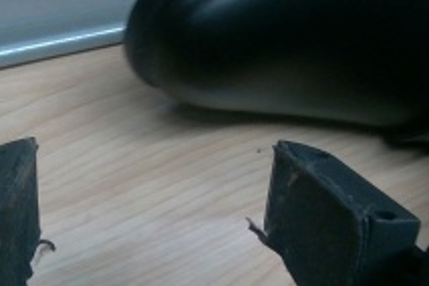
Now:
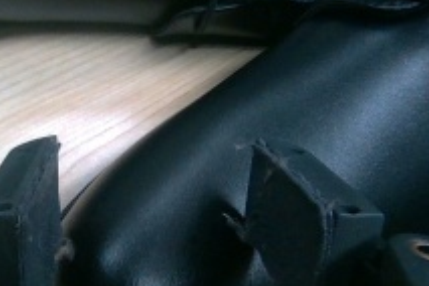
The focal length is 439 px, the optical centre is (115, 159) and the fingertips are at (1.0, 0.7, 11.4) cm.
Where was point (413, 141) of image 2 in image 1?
out of view
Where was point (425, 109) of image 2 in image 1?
out of view
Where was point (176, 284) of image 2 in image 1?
out of view
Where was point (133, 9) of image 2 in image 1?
[375, 113]
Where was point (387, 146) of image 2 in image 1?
out of view
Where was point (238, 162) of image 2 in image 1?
out of view
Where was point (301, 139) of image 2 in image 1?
out of view
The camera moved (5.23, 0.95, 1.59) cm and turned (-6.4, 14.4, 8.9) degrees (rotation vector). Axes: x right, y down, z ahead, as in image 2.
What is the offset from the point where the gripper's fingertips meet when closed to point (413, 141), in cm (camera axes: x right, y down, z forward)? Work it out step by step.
In image 1: out of view, so can't triangulate
Estimated depth ≈ 11.0 cm
Right of the camera = (x − centre x) × depth ÷ focal length = (413 − 115) × 11.0 ÷ 439 = 7.5 cm
Down from the camera = (y − centre y) × depth ÷ focal length = (141 − 159) × 11.0 ÷ 439 = -0.5 cm
Offset = (right, down, depth) − fingertips = (7.5, -0.5, 11.0) − (1.0, 0.7, 11.4) = (6.5, -1.2, -0.4) cm
Would closing now pinch that exact spot? no
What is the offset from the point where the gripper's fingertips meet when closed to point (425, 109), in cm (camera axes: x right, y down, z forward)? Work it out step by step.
In image 1: out of view, so can't triangulate
Estimated depth ≈ 11.3 cm
Right of the camera = (x − centre x) × depth ÷ focal length = (425 − 115) × 11.3 ÷ 439 = 8.0 cm
Down from the camera = (y − centre y) × depth ÷ focal length = (109 − 159) × 11.3 ÷ 439 = -1.3 cm
Offset = (right, down, depth) − fingertips = (8.0, -1.3, 11.3) − (1.0, 0.7, 11.4) = (7.0, -2.0, -0.1) cm
Would closing now pinch that exact spot? no
